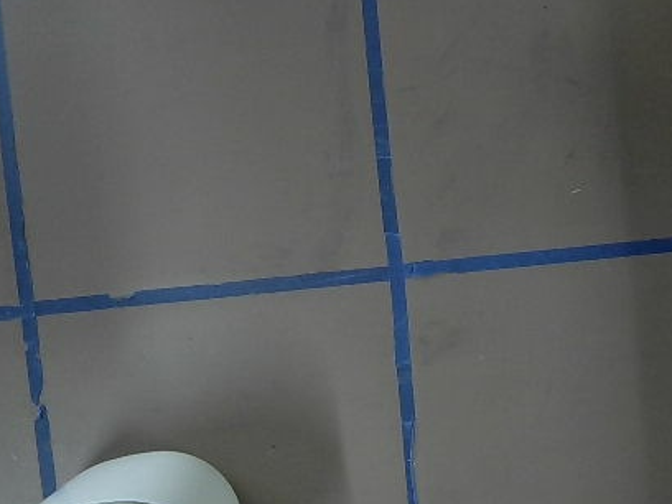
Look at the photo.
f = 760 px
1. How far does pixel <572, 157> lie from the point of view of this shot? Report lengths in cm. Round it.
Roughly 50 cm.
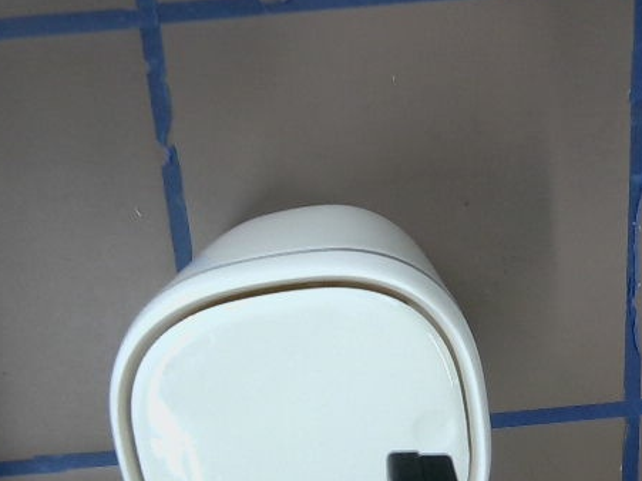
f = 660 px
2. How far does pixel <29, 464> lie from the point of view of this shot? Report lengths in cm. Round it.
Roughly 39 cm.
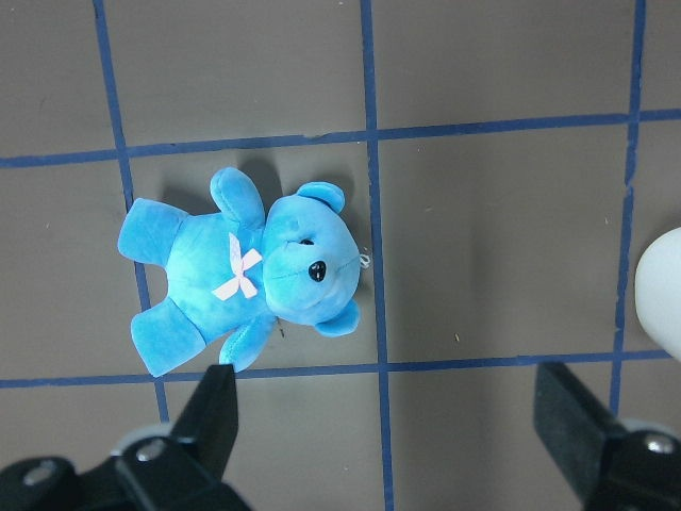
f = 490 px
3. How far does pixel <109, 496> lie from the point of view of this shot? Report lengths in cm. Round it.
Roughly 10 cm.
